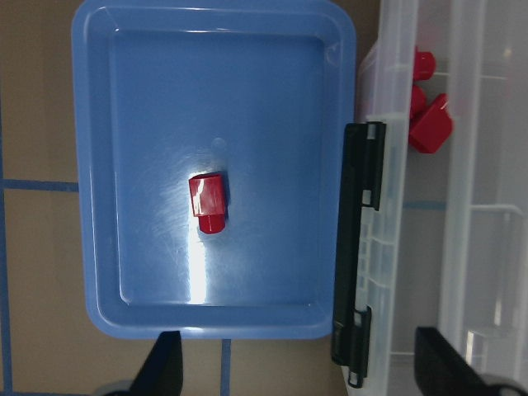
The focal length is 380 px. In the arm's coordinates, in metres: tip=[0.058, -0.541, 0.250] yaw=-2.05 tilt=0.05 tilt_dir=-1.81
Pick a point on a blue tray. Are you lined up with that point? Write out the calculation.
Blue tray: at (132, 273)
Where the gripper would land: (269, 230)
Offset right in the image ≈ -0.146 m
Offset up in the image ≈ -0.042 m
Image right, in the arm's axes = (cos(yaw), sin(yaw)) = (cos(-2.05), sin(-2.05)) = (-0.461, -0.887)
Image up, in the arm's axes = (-sin(yaw), cos(yaw)) = (0.887, -0.461)
Move = offset right × image right + offset up × image up = -0.146 × (-0.461, -0.887) + (-0.042) × (0.887, -0.461) = (0.030, 0.149) m
Target = tip + move = (0.058, -0.541) + (0.030, 0.149) = (0.088, -0.392) m
Length of the move = √(0.030² + 0.149²) = 0.152 m
Lined up (within 0.02 m)? 0.152 ≥ 0.02, so no
